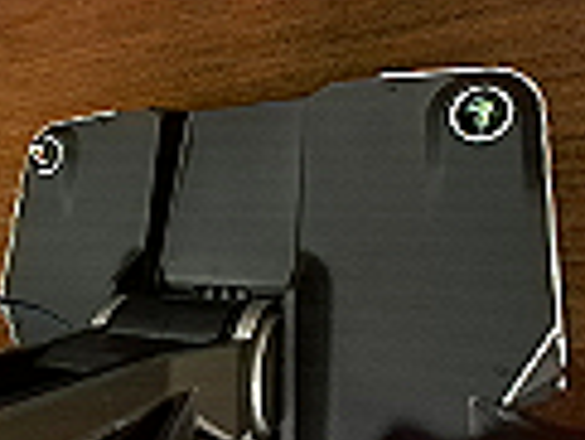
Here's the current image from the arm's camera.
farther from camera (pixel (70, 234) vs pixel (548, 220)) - Pixel (70, 234)
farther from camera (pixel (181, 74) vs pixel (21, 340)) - Pixel (181, 74)
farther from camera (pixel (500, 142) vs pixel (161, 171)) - Pixel (161, 171)
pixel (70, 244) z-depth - 55.9 cm
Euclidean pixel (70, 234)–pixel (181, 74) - 41.4 cm
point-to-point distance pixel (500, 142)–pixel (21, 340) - 60.5 cm
